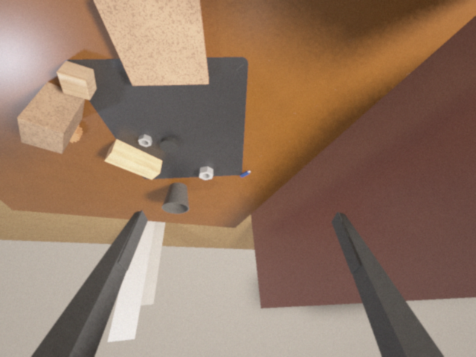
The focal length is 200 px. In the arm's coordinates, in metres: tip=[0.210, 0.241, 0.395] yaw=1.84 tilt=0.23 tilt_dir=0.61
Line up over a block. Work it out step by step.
Block: at (76, 80)
Spot straight below the gripper: (224, 12)
Error right in the image ~ -0.239 m
Error up in the image ~ -0.069 m
Image right, in the arm's axes = (cos(yaw), sin(yaw)) = (cos(1.84), sin(1.84)) = (-0.266, 0.964)
Image up, in the arm's axes = (-sin(yaw), cos(yaw)) = (-0.964, -0.266)
Move = error right * image right + error up * image up = -0.239 * (-0.266, 0.964) + (-0.069) * (-0.964, -0.266) = (0.130, -0.212) m
New position = tip + move = (0.210, 0.241) + (0.130, -0.212) = (0.340, 0.029) m
Length of the move = sqrt(0.130**2 + (-0.212)**2) = 0.249 m
Lined up before the move (within 0.02 m)? 0.249 >= 0.02, so no
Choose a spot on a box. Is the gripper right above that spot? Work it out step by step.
Box: at (158, 40)
Spot straight below the gripper: (224, 12)
Error right in the image ~ -0.099 m
Error up in the image ~ -0.024 m
Image right, in the arm's axes = (cos(yaw), sin(yaw)) = (cos(1.84), sin(1.84)) = (-0.266, 0.964)
Image up, in the arm's axes = (-sin(yaw), cos(yaw)) = (-0.964, -0.266)
Move = error right * image right + error up * image up = -0.099 * (-0.266, 0.964) + (-0.024) * (-0.964, -0.266) = (0.049, -0.089) m
New position = tip + move = (0.210, 0.241) + (0.049, -0.089) = (0.259, 0.152) m
Length of the move = sqrt(0.049**2 + (-0.089)**2) = 0.102 m
Lined up (within 0.02 m)? 0.102 >= 0.02, so no
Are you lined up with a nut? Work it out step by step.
Nut: at (143, 140)
Spot straight below the gripper: (224, 12)
Error right in the image ~ -0.202 m
Error up in the image ~ -0.228 m
Image right, in the arm's axes = (cos(yaw), sin(yaw)) = (cos(1.84), sin(1.84)) = (-0.266, 0.964)
Image up, in the arm's axes = (-sin(yaw), cos(yaw)) = (-0.964, -0.266)
Move = error right * image right + error up * image up = -0.202 * (-0.266, 0.964) + (-0.228) * (-0.964, -0.266) = (0.274, -0.134) m
New position = tip + move = (0.210, 0.241) + (0.274, -0.134) = (0.484, 0.107) m
Length of the move = sqrt(0.274**2 + (-0.134)**2) = 0.305 m
Lined up (within 0.02 m)? 0.305 >= 0.02, so no
